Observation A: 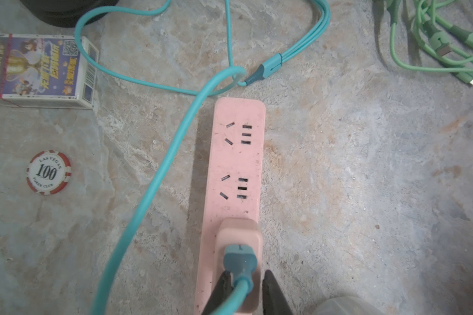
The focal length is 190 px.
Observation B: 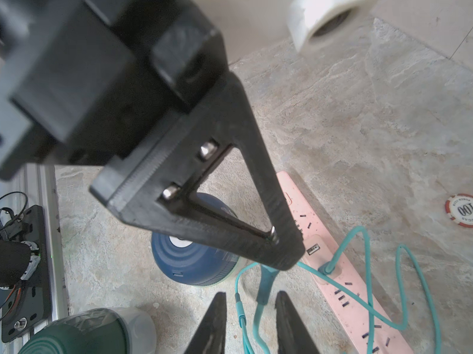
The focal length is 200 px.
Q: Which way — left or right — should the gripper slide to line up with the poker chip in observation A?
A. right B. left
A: B.
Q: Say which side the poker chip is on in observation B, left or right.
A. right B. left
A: A.
